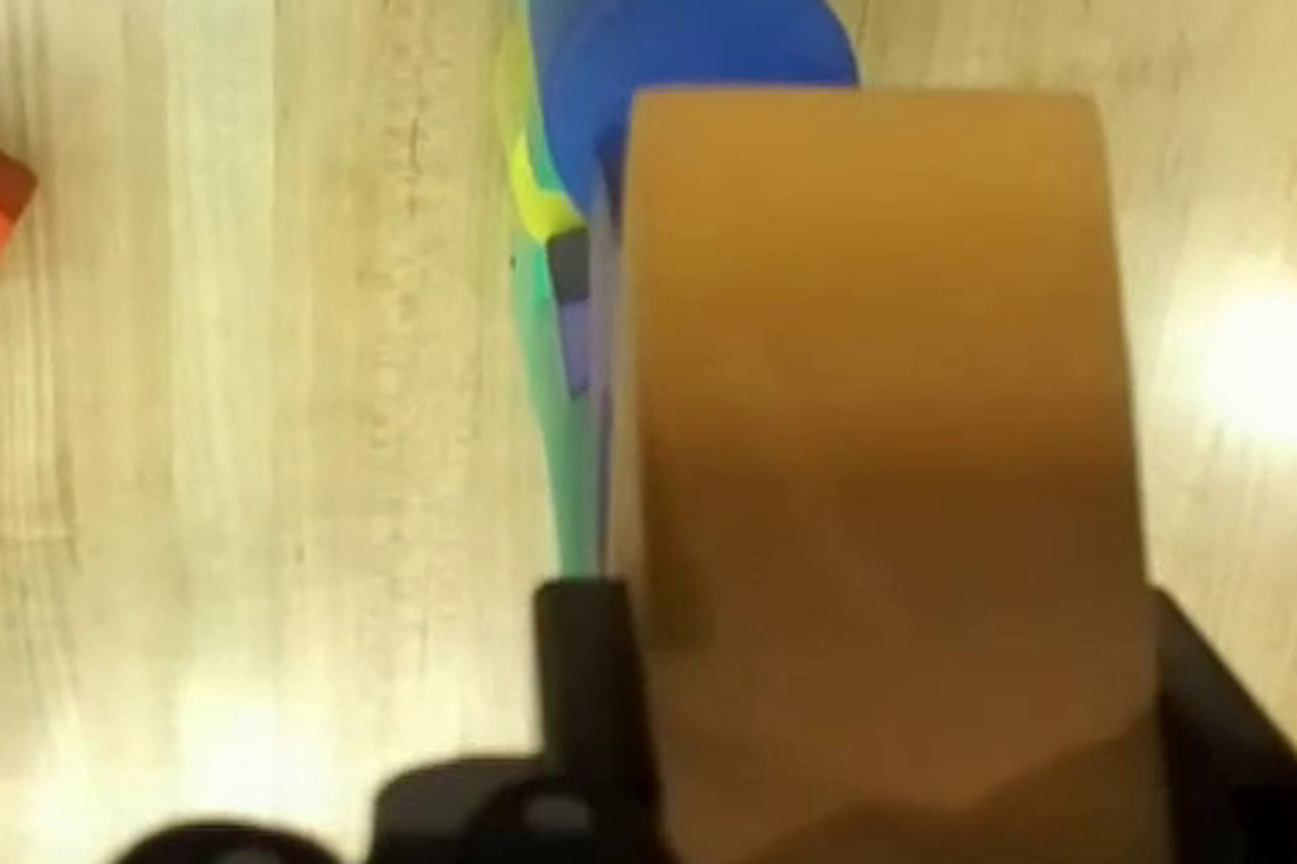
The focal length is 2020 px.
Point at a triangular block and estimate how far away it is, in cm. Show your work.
Pixel: (898, 523)
Opposite edges: (623, 601), (1150, 580)
Apparent span = sqrt((1150 - 623)^2 + (601 - 580)^2) = 527 px
True span ≈ 4.0 cm
Depth = focal length * true span / apparent span = 2020 * 4.0 / 527 = 15.3 cm
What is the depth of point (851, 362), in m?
0.161
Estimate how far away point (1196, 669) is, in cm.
15.1
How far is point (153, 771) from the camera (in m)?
0.581
